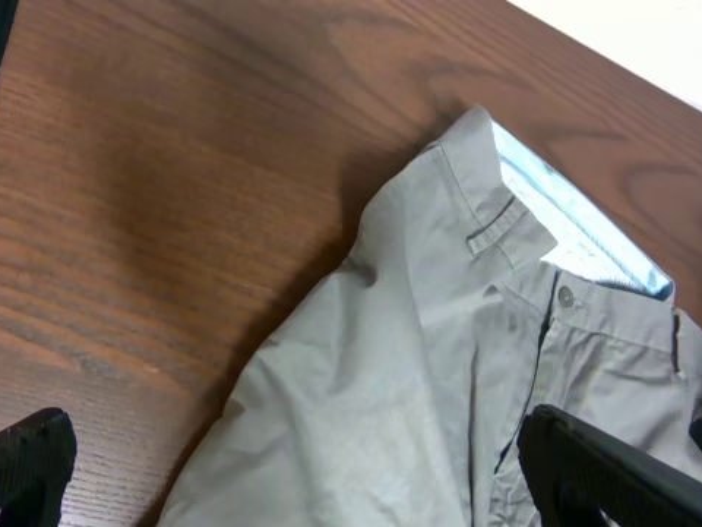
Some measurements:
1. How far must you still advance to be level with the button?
22.6cm
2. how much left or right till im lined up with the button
19.4cm right
